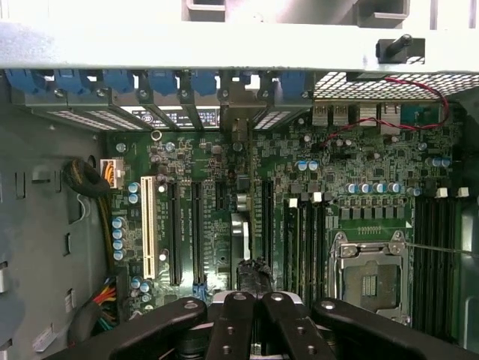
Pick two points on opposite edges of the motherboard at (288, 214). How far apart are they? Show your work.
True size ≈ 31.4 cm
Edges: (112, 210), (456, 219)
Apparent size = √((456 − 112)² + (219 − 210)²) = 344 px
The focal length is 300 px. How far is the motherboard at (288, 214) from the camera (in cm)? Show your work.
Depth = focal length × true size / apparent size = 300 × 31.4 / 344 = 27.4 cm
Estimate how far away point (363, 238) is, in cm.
27.1
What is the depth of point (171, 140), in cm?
25.6
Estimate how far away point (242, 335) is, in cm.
8.1
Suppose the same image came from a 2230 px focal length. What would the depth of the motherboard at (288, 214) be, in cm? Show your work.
Depth = focal length × true size / apparent size = 2230 × 31.4 / 344 = 203.6 cm
